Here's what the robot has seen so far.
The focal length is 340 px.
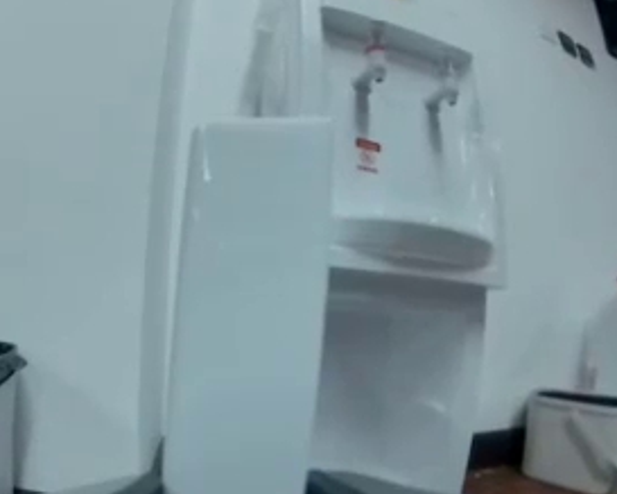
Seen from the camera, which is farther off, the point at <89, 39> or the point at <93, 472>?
point at <89, 39>
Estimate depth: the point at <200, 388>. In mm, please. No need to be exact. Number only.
78
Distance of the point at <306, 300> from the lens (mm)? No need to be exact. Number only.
87
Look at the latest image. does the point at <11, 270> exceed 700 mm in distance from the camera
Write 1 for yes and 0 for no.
0
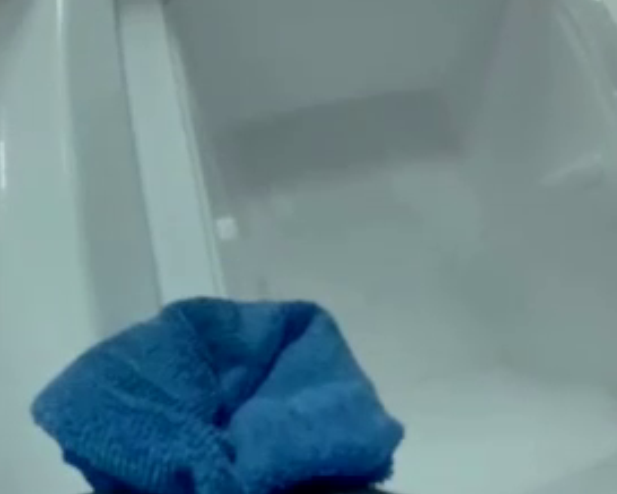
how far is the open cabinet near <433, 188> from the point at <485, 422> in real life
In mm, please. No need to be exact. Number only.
241
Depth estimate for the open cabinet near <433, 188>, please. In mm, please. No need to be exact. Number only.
342
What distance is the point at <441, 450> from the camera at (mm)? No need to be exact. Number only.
315
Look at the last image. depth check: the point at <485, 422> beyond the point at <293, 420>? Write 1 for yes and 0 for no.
1
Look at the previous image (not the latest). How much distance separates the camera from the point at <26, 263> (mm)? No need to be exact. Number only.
299
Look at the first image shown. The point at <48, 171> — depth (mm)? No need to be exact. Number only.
329
